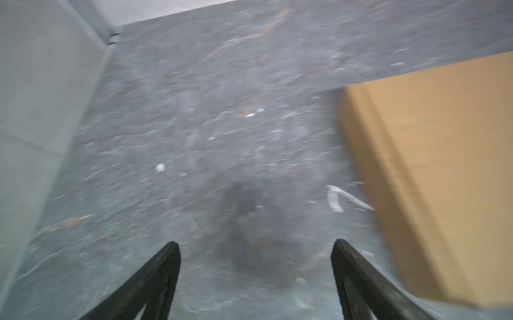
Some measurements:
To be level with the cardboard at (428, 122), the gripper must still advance 87 mm.
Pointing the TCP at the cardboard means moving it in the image up.
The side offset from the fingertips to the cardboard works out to 152 mm to the right.
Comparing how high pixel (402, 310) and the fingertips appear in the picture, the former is lower.
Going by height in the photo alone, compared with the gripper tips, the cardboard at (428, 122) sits higher.
